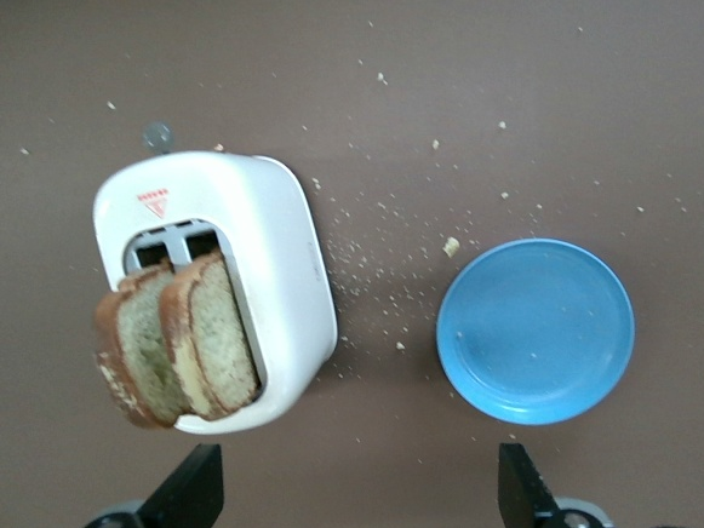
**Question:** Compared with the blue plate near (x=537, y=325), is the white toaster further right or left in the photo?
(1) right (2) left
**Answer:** (2)

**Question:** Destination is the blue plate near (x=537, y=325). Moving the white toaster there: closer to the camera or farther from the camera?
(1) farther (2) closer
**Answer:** (1)

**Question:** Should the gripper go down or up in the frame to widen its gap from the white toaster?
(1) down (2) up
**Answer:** (1)

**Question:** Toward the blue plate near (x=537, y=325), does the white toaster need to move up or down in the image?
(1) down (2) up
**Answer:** (1)

